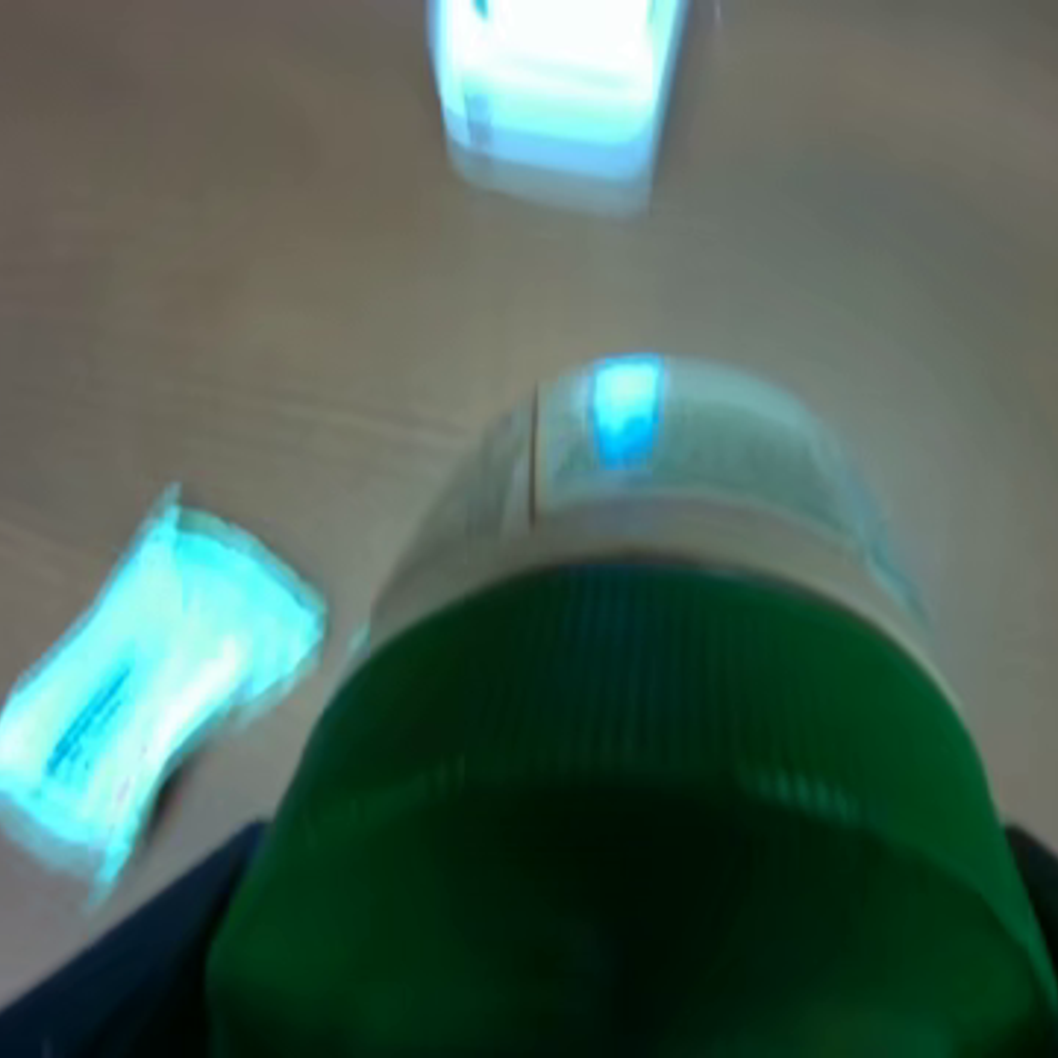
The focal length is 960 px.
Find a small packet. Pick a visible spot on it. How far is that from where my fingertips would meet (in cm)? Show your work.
Where the fingertips would meet: at (641, 875), depth: about 9.5 cm
Small packet: at (186, 650), depth: about 36.3 cm
Forward = object depth - fingertip depth = 36.3 - 9.5 = 26.8 cm
Right of the fingertips: about -17.4 cm
Down from the fingertips: about 1.3 cm
Distance = sqrt(forward^2 + right^2 + down^2) = sqrt(26.8^2 + (-17.4)^2 + 1.3^2) = 32.0 cm
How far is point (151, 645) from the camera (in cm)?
36.2
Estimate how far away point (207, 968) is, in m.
0.069
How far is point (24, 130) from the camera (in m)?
0.428
